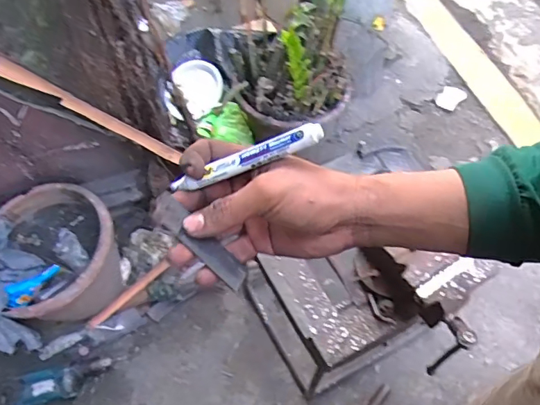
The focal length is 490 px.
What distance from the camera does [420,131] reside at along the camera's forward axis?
1874 mm

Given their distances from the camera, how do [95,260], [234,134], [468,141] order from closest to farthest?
[95,260]
[234,134]
[468,141]

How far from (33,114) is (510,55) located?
192.6 cm

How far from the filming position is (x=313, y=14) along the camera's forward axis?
1.364 meters

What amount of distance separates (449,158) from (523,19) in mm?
912

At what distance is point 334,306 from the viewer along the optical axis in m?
0.990

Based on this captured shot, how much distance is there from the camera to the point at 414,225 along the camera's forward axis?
36.8 cm

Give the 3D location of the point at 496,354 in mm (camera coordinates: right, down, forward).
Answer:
(656, 441, 1423)

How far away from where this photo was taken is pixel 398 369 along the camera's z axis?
1378 millimetres

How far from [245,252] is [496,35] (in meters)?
2.225

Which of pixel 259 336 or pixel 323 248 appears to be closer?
pixel 323 248

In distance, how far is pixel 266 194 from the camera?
346 mm

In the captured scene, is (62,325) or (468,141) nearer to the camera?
(62,325)

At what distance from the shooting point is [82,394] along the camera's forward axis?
1346 mm

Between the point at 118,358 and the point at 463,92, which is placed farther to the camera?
the point at 463,92

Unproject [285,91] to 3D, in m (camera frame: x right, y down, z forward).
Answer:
(0.047, -0.334, 1.474)

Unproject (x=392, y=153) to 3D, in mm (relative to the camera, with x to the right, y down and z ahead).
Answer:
(294, -118, 1181)

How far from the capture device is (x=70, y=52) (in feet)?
3.735

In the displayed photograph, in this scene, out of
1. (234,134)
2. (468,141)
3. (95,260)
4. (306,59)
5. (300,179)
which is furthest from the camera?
(468,141)

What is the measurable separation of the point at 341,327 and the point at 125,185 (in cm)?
86.0

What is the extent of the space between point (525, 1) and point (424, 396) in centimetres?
186.0

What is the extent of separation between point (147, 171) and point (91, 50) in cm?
43.3

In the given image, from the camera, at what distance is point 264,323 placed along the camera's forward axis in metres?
1.428
